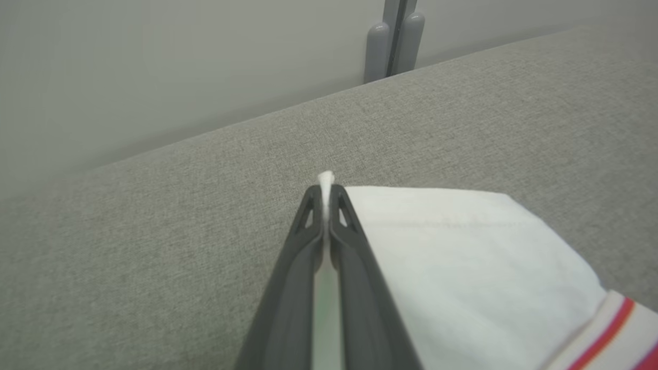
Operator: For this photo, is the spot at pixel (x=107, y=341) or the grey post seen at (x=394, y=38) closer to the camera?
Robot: the spot at pixel (x=107, y=341)
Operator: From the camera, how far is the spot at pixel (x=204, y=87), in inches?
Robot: 15.6 inches
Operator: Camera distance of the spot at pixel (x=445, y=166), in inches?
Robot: 5.6 inches
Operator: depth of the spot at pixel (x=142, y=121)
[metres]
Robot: 0.412 metres
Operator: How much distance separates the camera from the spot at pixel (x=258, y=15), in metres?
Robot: 0.335 metres
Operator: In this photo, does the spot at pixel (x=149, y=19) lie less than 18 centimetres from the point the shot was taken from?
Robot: no
